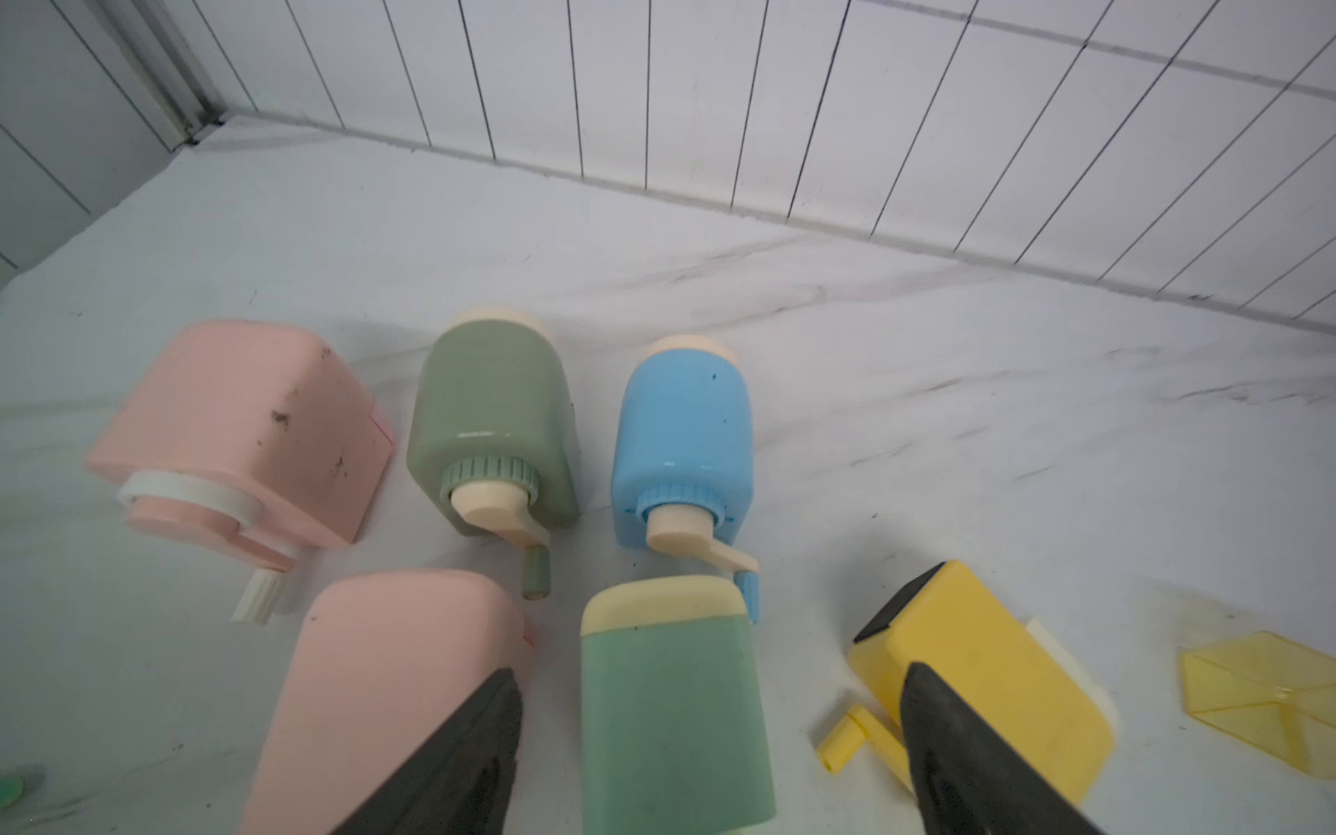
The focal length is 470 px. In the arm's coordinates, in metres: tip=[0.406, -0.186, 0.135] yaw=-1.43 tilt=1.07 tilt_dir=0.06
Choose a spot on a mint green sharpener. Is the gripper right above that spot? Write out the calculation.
Mint green sharpener: at (673, 710)
Going straight down, the gripper lands at: (670, 704)
Gap right in the picture: about 0.001 m
Gap up in the picture: about -0.001 m
Picture right, in the arm's axes = (cos(yaw), sin(yaw)) = (cos(-1.43), sin(-1.43)) = (0.140, -0.990)
Picture up, in the arm's axes = (-sin(yaw), cos(yaw)) = (0.990, 0.140)
Move = gap right * picture right + gap up * picture up = 0.001 * (0.140, -0.990) + (-0.001) * (0.990, 0.140) = (-0.001, -0.001) m
New position = tip + move = (0.406, -0.186) + (-0.001, -0.001) = (0.405, -0.187) m
Distance to move = sqrt((-0.001)^2 + (-0.001)^2) = 0.001 m
Lined up (within 0.02 m)? 0.001 < 0.02, so yes
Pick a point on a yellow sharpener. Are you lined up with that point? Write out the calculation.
Yellow sharpener: at (991, 678)
Going straight down, the gripper lands at: (670, 704)
Gap right in the picture: about 0.121 m
Gap up in the picture: about 0.011 m
Picture right, in the arm's axes = (cos(yaw), sin(yaw)) = (cos(-1.43), sin(-1.43)) = (0.140, -0.990)
Picture up, in the arm's axes = (-sin(yaw), cos(yaw)) = (0.990, 0.140)
Move = gap right * picture right + gap up * picture up = 0.121 * (0.140, -0.990) + 0.011 * (0.990, 0.140) = (0.028, -0.118) m
New position = tip + move = (0.406, -0.186) + (0.028, -0.118) = (0.434, -0.304) m
Distance to move = sqrt(0.028^2 + (-0.118)^2) = 0.121 m
Lined up (within 0.02 m)? 0.121 >= 0.02, so no
